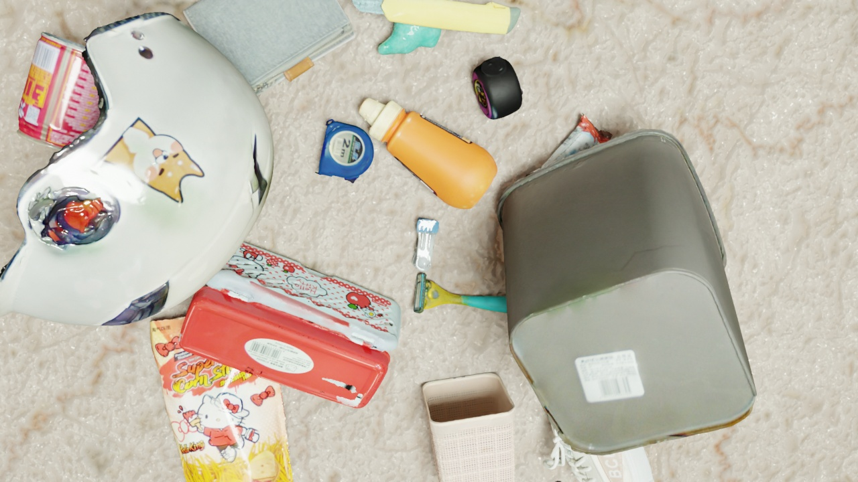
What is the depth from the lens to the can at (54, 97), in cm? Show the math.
Opposite edges: (57, 37), (57, 147)
True span parallel to the image plane ≈ 10.0 cm
Apparent span = 147 - 37 = 110 px
Focal length ≈ 620 px
Depth = focal length · true span / apparent span = 620 · 10.0 / 110 = 56.4 cm
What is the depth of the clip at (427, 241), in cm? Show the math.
Opposite edges: (429, 218), (418, 270)
True span parallel to the image plane ≈ 5.6 cm
Apparent span = √((429 - 418)² + (270 - 218)²) = 53 px
Depth = focal length · true span / apparent span = 620 · 5.6 / 53 = 65.5 cm
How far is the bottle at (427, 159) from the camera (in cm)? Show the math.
Opposite edges: (359, 105), (486, 190)
True span parallel to the image plane ≈ 15.2 cm
Apparent span = √((486 - 359)² + (190 - 105)²) = 153 px
Depth = focal length · true span / apparent span = 620 · 15.2 / 153 = 61.6 cm
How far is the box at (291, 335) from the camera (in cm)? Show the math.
Opposite edges: (191, 298), (387, 370)
True span parallel to the image plane ≈ 21.2 cm
Apparent span = √((387 - 191)² + (370 - 298)²) = 209 px
Depth = focal length · true span / apparent span = 620 · 21.2 / 209 = 62.9 cm
